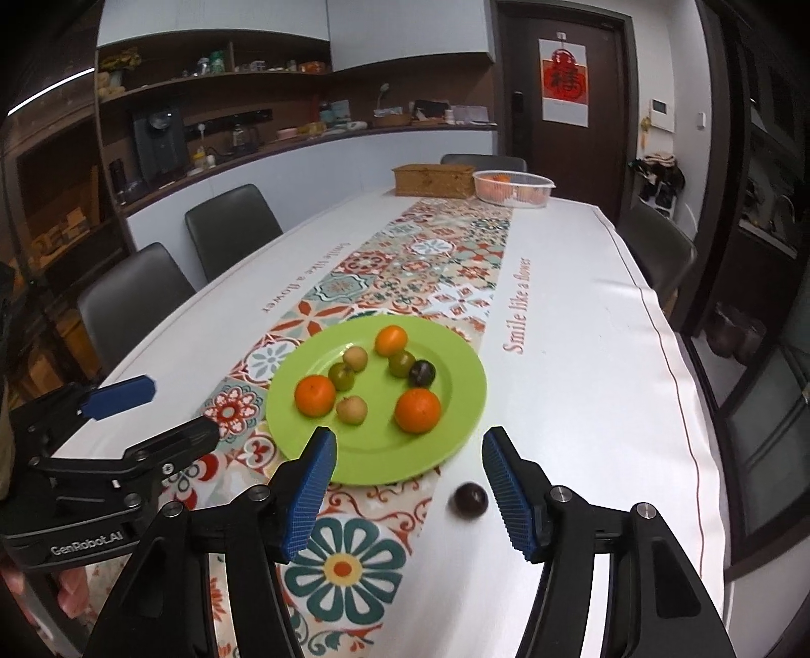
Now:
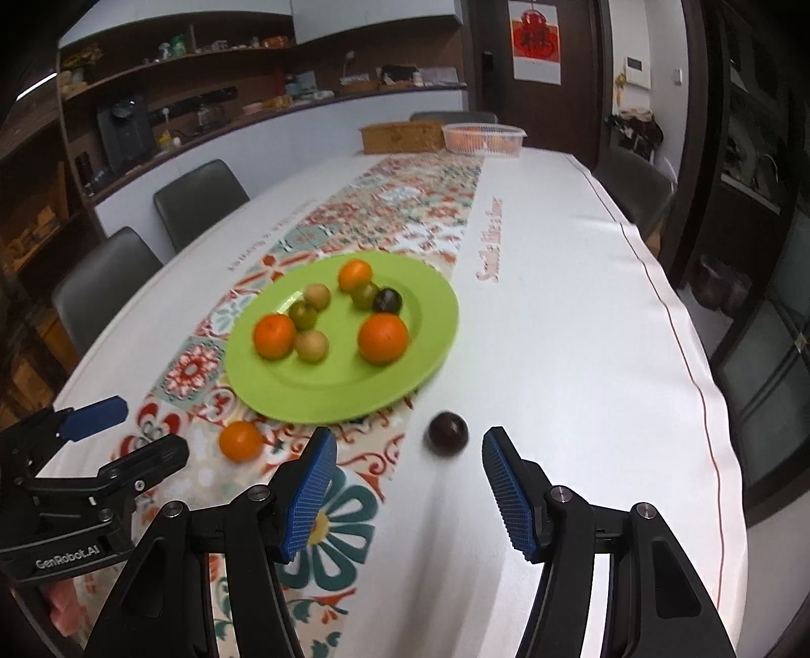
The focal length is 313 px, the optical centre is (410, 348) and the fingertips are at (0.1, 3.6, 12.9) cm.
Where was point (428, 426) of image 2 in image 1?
[453, 493]
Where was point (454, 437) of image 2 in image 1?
[476, 505]
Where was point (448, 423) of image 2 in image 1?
[472, 494]
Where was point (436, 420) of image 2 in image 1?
[461, 489]
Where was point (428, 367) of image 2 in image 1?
[457, 441]
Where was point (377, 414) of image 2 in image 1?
[409, 478]
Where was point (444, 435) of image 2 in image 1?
[467, 502]
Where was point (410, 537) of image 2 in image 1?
[431, 584]
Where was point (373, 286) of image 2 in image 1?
[409, 355]
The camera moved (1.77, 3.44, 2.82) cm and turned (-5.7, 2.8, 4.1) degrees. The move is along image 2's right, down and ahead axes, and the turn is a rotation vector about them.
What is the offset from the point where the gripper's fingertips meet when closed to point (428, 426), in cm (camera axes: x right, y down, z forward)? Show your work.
Match in image 1: (453, 493)
Lens distortion: too large to triangulate
Depth ≈ 20.1 cm
Right of the camera = (x - centre x) · depth / focal length = (428 - 410) · 20.1 / 313 = 1.2 cm
Down from the camera = (y - centre y) · depth / focal length = (426 - 348) · 20.1 / 313 = 5.0 cm
Offset = (right, down, depth) - fingertips = (1.2, 5.0, 20.1) - (0.1, 3.6, 12.9) = (1.1, 1.4, 7.2) cm
Between the fingers? no
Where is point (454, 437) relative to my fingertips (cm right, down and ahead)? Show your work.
Match in image 1: (476, 505)
Lens distortion: too large to triangulate
Depth ≈ 18.5 cm
Right of the camera ≈ 2.7 cm
Down from the camera ≈ 5.5 cm
Offset = (right, down, depth) - fingertips = (2.7, 5.5, 18.5) - (0.1, 3.6, 12.9) = (2.6, 1.9, 5.6) cm
Between the fingers? no
